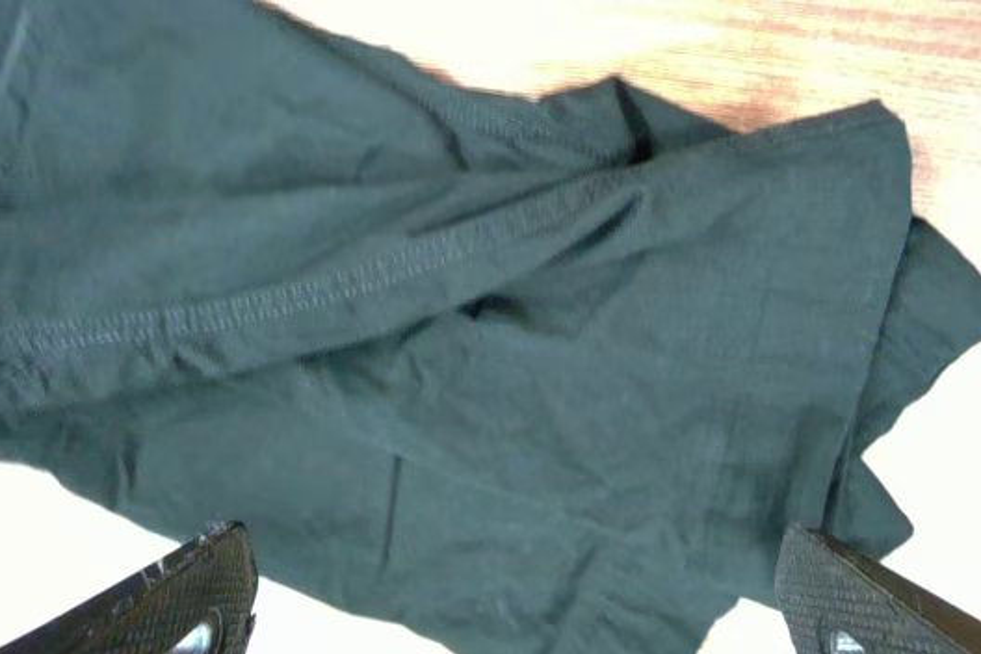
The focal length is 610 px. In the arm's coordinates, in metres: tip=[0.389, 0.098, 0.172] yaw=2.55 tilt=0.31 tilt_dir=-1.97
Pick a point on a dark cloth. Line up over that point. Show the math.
Dark cloth: at (504, 340)
Going straight down, the gripper lands at: (554, 370)
Offset right in the picture ≈ -0.020 m
Offset up in the picture ≈ 0.012 m
Picture right, in the arm's axes = (cos(yaw), sin(yaw)) = (cos(2.55), sin(2.55)) = (-0.830, 0.558)
Picture up, in the arm's axes = (-sin(yaw), cos(yaw)) = (-0.558, -0.830)
Move = offset right · picture right + offset up · picture up = -0.020 · (-0.830, 0.558) + 0.012 · (-0.558, -0.830) = (0.010, -0.021) m
New position = tip + move = (0.389, 0.098) + (0.010, -0.021) = (0.399, 0.077) m
Length of the move = √(0.010² + (-0.021)²) = 0.023 m
Lined up to begin with (within 0.02 m)? 0.023 ≥ 0.02, so no
